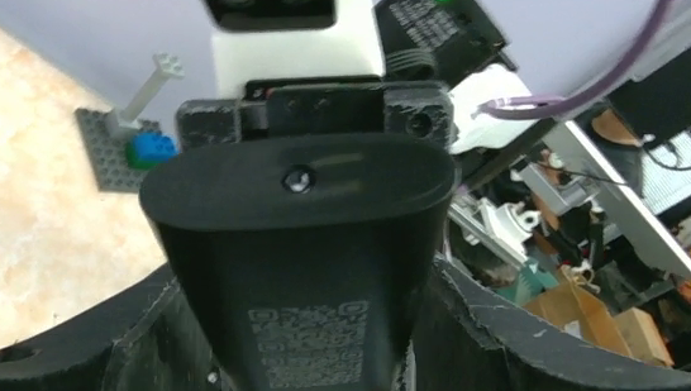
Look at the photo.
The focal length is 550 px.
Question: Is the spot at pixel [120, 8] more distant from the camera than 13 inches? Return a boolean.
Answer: True

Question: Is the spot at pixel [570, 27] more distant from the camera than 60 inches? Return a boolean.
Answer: False

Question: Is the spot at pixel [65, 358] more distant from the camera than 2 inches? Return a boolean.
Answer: True

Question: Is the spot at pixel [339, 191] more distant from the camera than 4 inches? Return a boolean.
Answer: False

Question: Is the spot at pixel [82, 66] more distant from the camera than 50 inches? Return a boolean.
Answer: False

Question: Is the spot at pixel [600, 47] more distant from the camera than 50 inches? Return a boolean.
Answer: False

